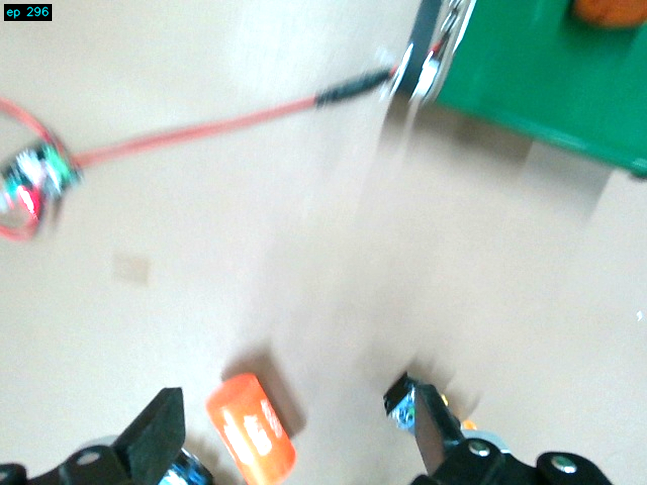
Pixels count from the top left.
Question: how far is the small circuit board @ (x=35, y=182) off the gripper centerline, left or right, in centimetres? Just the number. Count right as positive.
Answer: -21.0

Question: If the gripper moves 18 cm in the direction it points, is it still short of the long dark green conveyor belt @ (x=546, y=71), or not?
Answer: Nope

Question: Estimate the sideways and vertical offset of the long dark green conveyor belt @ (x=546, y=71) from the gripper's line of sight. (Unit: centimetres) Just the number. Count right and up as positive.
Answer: 14.2, 16.1

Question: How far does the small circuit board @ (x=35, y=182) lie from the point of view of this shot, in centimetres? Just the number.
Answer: 29.3

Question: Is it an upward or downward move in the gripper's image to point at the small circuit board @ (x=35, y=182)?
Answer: up

